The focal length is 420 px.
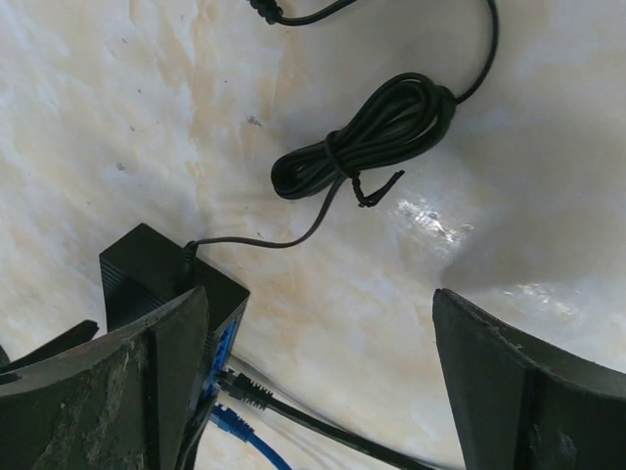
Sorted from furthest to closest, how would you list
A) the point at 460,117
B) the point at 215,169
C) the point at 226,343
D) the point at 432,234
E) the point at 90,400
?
the point at 226,343 > the point at 215,169 > the point at 432,234 > the point at 460,117 > the point at 90,400

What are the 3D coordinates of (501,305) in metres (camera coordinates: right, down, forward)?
(0.065, 0.024, 0.143)

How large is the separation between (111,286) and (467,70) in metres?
0.18

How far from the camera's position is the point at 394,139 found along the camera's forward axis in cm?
11.5

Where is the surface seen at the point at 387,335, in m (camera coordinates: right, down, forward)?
(0.032, 0.042, 0.177)

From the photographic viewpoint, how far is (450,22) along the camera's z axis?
106 millimetres

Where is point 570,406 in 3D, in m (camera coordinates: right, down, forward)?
(0.040, 0.027, 0.064)

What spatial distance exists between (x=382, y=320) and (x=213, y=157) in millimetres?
95

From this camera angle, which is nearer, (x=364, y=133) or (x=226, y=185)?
(x=364, y=133)

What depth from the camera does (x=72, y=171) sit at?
220mm

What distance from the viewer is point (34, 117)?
211 millimetres

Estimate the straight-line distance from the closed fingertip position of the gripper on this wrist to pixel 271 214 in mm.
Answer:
41

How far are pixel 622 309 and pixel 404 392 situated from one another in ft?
0.33

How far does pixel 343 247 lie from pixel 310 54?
2.74 inches

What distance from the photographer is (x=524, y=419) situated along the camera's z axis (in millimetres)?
78

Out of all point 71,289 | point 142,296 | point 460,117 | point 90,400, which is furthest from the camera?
point 71,289

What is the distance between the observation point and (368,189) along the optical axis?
14.3 centimetres

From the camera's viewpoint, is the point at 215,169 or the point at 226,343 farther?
the point at 226,343

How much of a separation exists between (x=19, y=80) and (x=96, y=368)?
0.594ft

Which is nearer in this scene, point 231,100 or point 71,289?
point 231,100

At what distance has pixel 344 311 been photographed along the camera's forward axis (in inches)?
7.13

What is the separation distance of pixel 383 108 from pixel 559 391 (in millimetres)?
79

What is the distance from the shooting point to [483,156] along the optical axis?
119 millimetres

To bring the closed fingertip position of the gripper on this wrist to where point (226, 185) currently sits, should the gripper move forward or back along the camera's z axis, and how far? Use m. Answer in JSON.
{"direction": "forward", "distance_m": 0.025}

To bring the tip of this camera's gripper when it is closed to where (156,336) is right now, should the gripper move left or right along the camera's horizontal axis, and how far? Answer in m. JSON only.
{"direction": "left", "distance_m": 0.040}

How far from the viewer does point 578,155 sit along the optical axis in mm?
107

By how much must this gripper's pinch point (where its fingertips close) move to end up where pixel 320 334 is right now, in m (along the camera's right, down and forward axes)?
(0.001, 0.025, 0.049)
